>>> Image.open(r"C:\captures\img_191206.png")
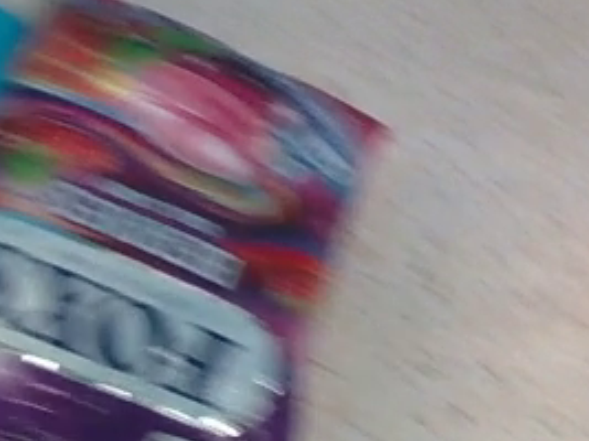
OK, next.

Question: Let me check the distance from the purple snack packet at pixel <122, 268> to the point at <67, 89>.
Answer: 6.1 cm.

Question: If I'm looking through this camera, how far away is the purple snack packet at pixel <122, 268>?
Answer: 24.6 cm.

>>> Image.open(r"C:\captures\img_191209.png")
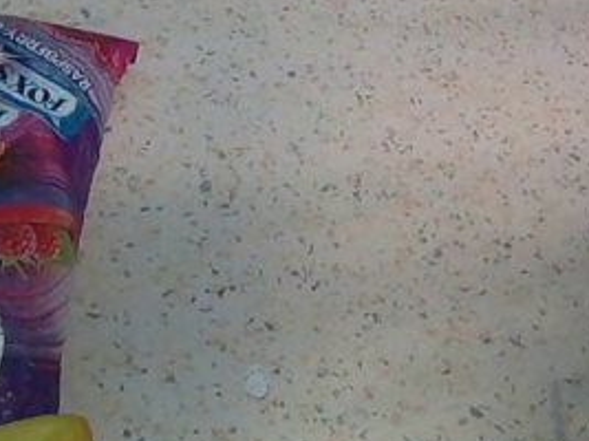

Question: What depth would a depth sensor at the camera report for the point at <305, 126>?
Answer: 32.3 cm.

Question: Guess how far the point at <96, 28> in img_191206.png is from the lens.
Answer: 28.3 cm.

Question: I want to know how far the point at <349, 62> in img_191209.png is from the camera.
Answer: 34.4 cm.

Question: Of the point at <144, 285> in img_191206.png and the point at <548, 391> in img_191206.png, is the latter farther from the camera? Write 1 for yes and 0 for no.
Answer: 1

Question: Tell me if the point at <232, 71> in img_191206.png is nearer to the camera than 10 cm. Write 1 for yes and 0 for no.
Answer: 0

